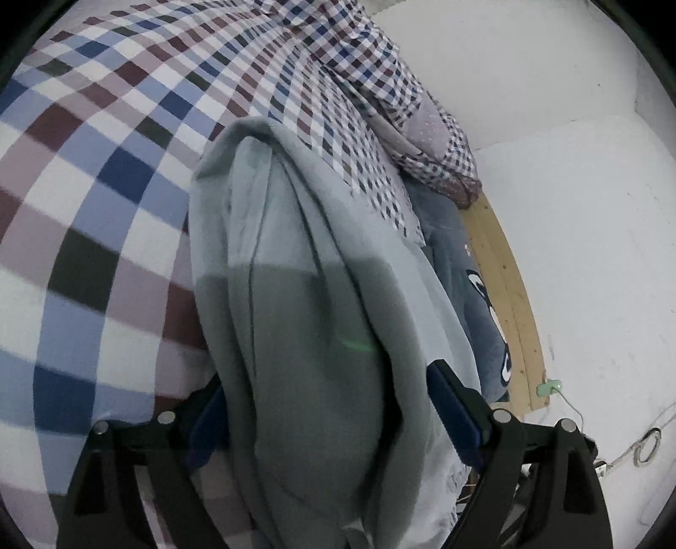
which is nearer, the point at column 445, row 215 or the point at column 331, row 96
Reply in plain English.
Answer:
From the camera's viewpoint, the closer of the point at column 445, row 215 and the point at column 331, row 96 is the point at column 331, row 96.
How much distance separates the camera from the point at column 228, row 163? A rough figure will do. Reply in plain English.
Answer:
As far as I can tell, the point at column 228, row 163 is 4 inches from the camera.
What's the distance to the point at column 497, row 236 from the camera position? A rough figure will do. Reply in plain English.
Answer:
The point at column 497, row 236 is at a depth of 45 inches.
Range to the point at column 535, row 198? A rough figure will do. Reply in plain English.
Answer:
The camera is separated from the point at column 535, row 198 by 43 inches.
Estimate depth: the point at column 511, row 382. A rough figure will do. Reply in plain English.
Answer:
The distance between the lens and the point at column 511, row 382 is 39 inches.
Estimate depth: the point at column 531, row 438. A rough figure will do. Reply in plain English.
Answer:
Seen from the camera, the point at column 531, row 438 lies at a depth of 2 inches.
